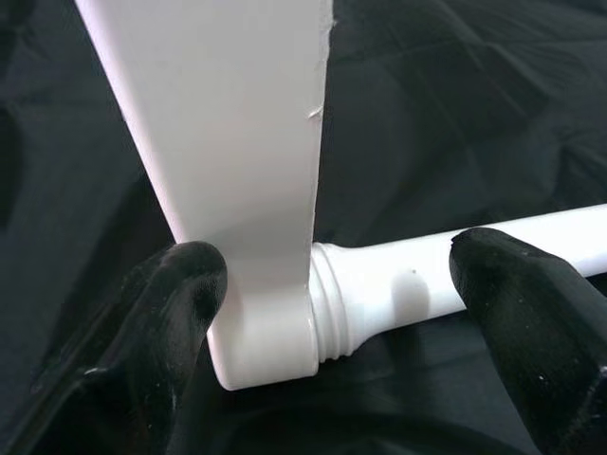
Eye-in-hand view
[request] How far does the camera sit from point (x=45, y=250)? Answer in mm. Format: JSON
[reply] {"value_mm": 208}
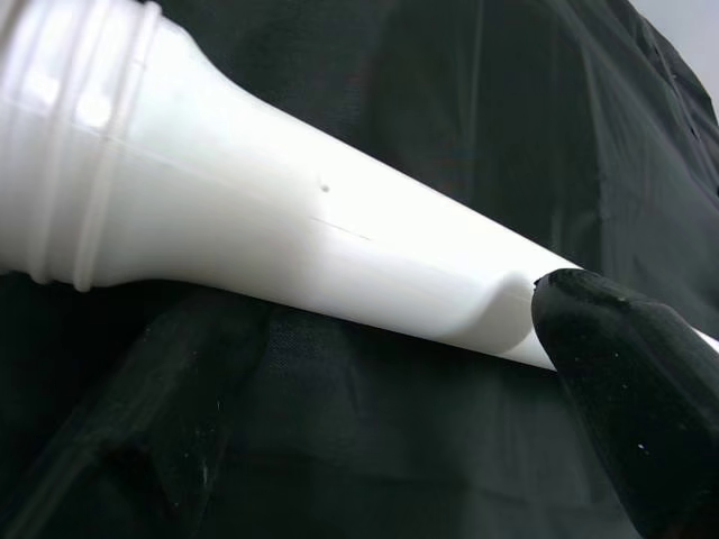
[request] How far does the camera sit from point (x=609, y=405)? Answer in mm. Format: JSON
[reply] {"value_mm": 70}
